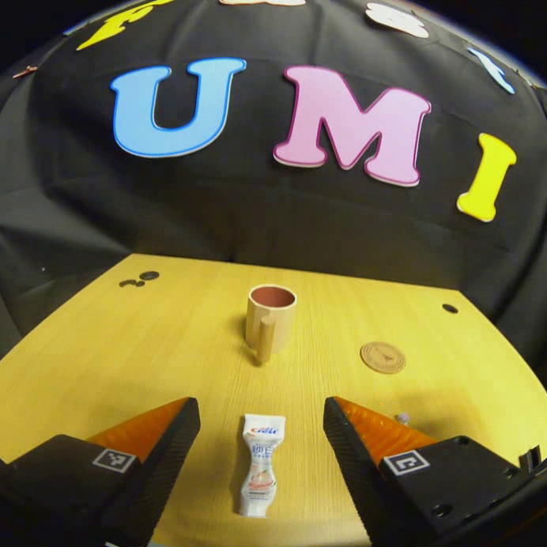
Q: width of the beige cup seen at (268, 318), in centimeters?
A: ~7.1 centimeters
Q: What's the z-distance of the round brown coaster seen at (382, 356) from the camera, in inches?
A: ~16.2 inches
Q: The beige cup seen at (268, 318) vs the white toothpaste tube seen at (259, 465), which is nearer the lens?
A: The white toothpaste tube
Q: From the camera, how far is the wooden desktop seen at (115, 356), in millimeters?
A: ~354 millimeters
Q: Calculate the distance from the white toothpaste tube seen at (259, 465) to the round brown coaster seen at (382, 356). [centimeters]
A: ~31.2 centimeters
